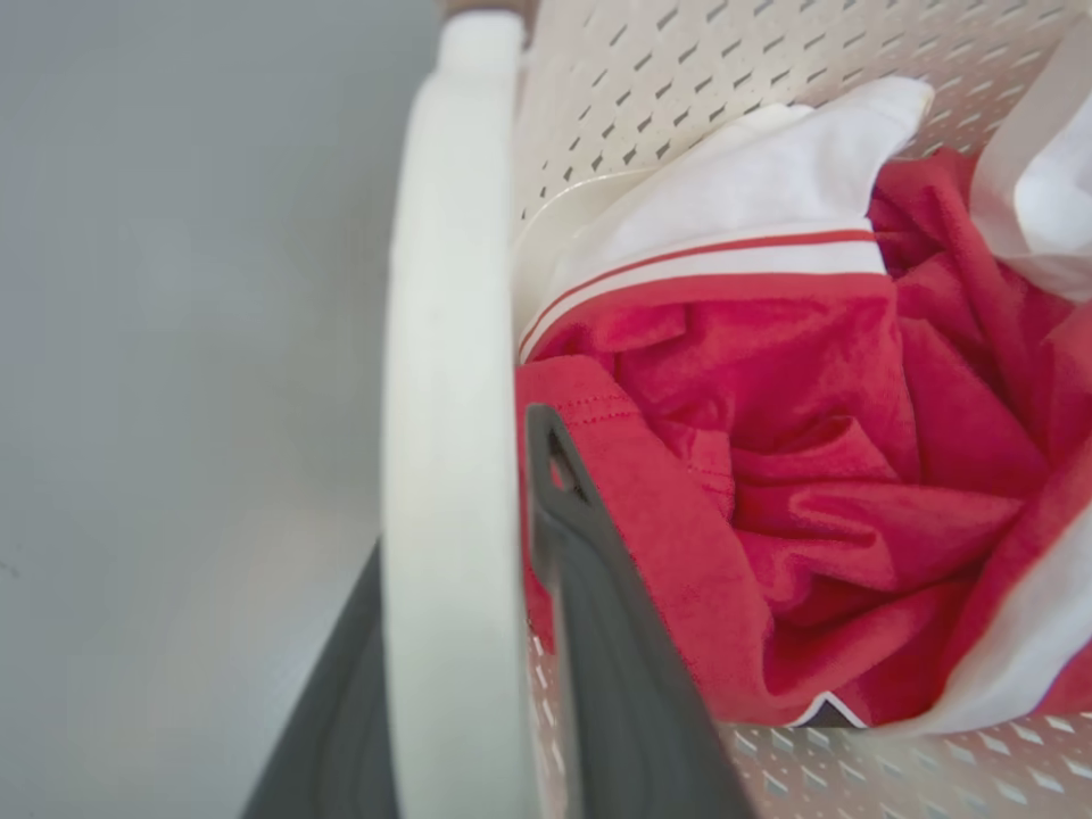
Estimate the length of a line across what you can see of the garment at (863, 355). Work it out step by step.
Actual size ≈ 16.7 cm
Edges: (863, 87), (863, 725)
Size in the image = 725 - 87 = 638 px
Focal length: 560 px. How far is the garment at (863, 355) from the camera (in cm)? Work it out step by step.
Distance = focal length · actual size / size in the image = 560 · 16.7 / 638 = 14.7 cm
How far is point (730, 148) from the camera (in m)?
0.151
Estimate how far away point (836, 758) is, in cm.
14.9
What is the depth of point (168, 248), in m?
0.205
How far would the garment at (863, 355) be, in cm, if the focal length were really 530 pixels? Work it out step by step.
Distance = focal length · actual size / size in the image = 530 · 16.7 / 638 = 13.9 cm
